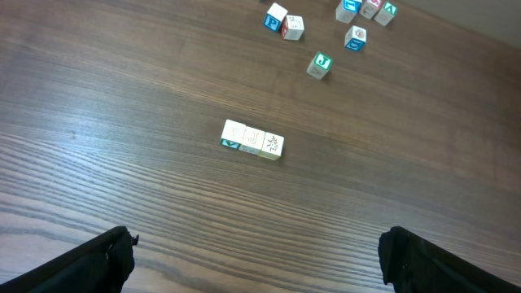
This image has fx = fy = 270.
<question>Along the direction of approach, how far does the green-faced cube @ (319, 67) lie ahead of the tips in centimeters?</question>
<answer>~40.2 cm</answer>
<question>Measure the sideways offset of the green-faced cube @ (319, 67) from the jaws. Report lengths in centimeters.</question>
<answer>right by 10.0 cm</answer>
